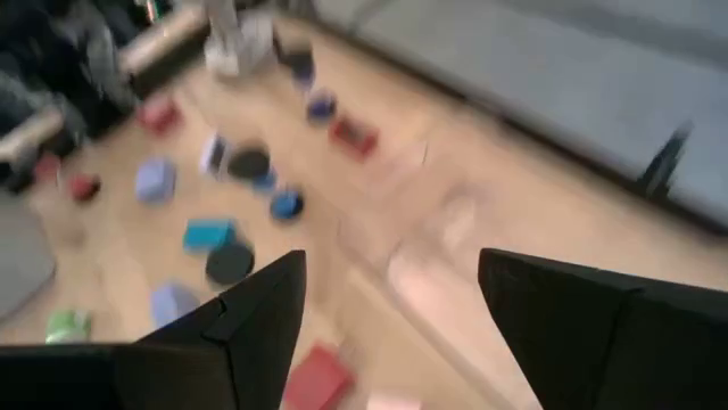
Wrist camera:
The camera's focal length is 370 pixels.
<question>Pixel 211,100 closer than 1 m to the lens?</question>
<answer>Yes.</answer>
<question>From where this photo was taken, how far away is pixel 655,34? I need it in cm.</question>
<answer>145.0 cm.</answer>
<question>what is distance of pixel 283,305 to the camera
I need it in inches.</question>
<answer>3.3 in.</answer>
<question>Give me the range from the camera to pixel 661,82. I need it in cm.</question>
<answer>134.4 cm.</answer>
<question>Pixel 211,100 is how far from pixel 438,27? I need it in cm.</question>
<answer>156.1 cm.</answer>
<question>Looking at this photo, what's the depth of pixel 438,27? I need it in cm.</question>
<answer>184.7 cm.</answer>
